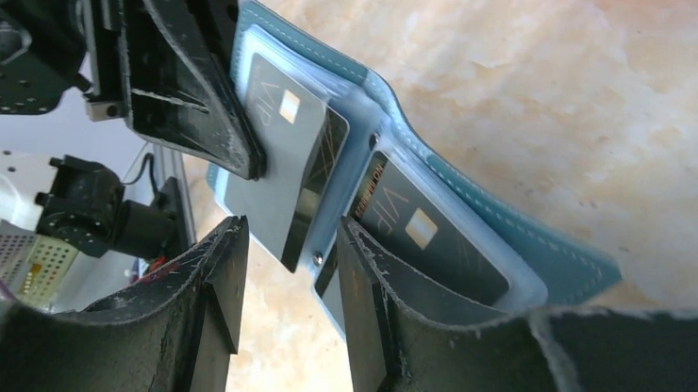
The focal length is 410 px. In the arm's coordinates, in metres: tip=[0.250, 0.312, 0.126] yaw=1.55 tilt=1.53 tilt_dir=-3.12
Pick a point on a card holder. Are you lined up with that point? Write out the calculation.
Card holder: pixel (574, 269)
Going straight down, the gripper lands at: (452, 298)
Gap right in the picture ≈ 0.076 m
Gap up in the picture ≈ -0.031 m, ignoring height (the point only appears above the landing spot because of the viewpoint)
Picture right, in the arm's axes = (cos(yaw), sin(yaw)) = (cos(1.55), sin(1.55)) = (0.021, 1.000)
Picture up, in the arm's axes = (-sin(yaw), cos(yaw)) = (-1.000, 0.021)
Move = gap right × picture right + gap up × picture up = 0.076 × (0.021, 1.000) + (-0.031) × (-1.000, 0.021) = (0.033, 0.075) m
New position = tip + move = (0.250, 0.312) + (0.033, 0.075) = (0.283, 0.387) m
Distance to move = √(0.033² + 0.075²) = 0.082 m
Lined up (within 0.02 m)? 0.082 ≥ 0.02, so no
